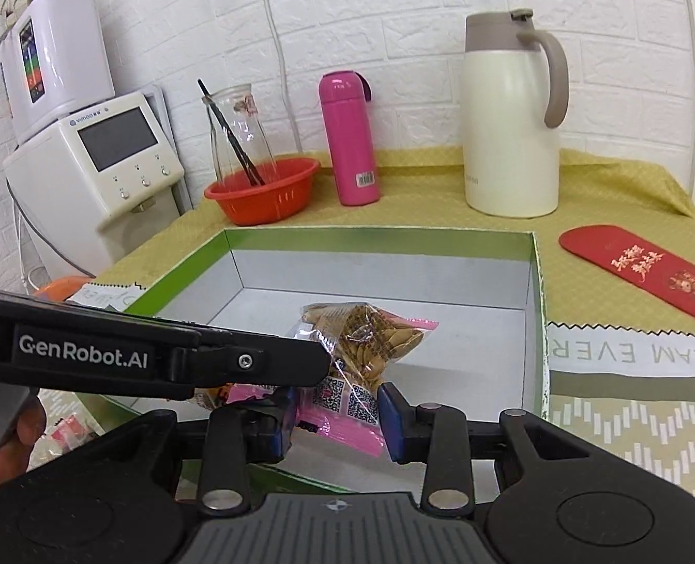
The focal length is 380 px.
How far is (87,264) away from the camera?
2.239ft

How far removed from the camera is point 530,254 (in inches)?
10.08

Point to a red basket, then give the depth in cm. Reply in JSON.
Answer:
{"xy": [264, 190], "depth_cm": 49.8}

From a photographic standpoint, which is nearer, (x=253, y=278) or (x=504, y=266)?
(x=504, y=266)

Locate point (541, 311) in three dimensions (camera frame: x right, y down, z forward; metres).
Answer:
(0.099, 0.014, 0.178)

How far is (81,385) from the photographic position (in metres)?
0.073

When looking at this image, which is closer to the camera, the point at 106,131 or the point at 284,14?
the point at 284,14

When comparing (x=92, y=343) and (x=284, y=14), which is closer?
(x=92, y=343)

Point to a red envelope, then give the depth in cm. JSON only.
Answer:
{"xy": [652, 275], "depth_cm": 28.6}

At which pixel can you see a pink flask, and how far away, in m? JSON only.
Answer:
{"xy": [349, 138], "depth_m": 0.513}

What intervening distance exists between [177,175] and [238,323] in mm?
519

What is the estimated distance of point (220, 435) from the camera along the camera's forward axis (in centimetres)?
7.9

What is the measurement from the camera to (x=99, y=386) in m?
0.077

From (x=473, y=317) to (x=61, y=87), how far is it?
77.1 centimetres

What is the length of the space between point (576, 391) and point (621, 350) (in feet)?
0.192

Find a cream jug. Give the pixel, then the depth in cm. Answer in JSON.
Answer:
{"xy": [512, 123], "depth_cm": 39.0}

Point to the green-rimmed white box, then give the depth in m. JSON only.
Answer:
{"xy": [378, 234], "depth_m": 0.298}

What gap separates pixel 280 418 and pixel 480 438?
0.175 ft

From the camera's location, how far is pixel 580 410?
194mm

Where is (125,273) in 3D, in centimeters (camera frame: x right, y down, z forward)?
(-32.3, -1.4, 49.6)

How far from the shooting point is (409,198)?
0.548m

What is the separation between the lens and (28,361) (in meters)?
0.062
